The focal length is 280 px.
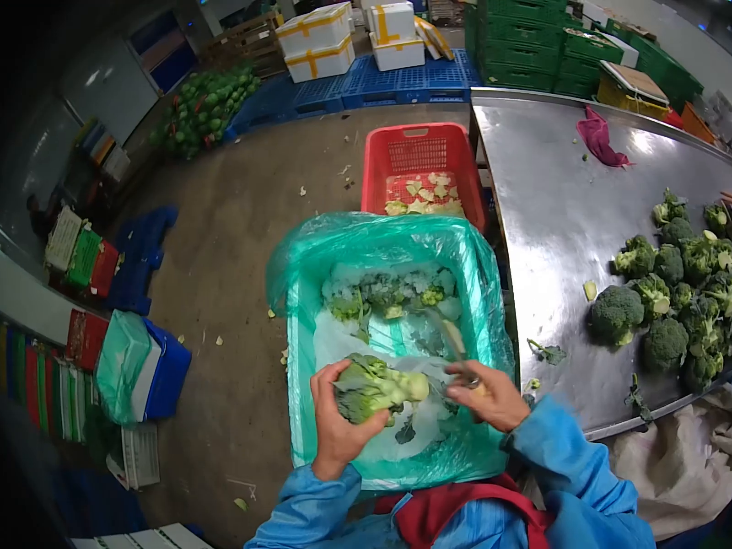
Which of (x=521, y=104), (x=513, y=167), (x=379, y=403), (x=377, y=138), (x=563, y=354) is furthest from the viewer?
(x=377, y=138)

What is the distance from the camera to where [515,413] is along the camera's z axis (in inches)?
10.61

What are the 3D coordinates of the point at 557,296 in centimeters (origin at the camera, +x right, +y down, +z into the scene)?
(41.9, 5.1, 51.4)

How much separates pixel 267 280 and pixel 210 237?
4.836ft

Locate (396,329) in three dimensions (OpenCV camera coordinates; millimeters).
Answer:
(79, 148, 737)

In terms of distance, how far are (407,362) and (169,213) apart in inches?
104.46

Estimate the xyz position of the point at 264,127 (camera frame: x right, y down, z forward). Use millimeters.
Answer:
(-974, -1328, 2200)

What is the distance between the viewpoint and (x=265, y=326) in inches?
57.20

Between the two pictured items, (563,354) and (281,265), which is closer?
(563,354)

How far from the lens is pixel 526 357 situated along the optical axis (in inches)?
19.02

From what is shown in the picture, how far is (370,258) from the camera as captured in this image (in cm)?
61.8

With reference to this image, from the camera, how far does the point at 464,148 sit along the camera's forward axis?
0.974 metres

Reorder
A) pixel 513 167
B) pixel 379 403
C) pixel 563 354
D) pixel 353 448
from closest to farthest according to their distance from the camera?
pixel 353 448 < pixel 379 403 < pixel 563 354 < pixel 513 167

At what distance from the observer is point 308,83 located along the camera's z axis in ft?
7.134

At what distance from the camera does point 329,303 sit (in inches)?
28.34

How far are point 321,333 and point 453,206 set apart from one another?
0.851 meters

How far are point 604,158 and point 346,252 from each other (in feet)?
2.746

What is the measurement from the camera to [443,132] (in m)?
1.080

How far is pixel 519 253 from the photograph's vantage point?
1.859 feet

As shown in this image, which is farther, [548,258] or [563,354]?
[548,258]

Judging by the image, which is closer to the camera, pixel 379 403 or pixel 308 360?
pixel 379 403

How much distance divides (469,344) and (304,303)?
1.182ft

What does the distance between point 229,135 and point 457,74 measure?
2200 millimetres
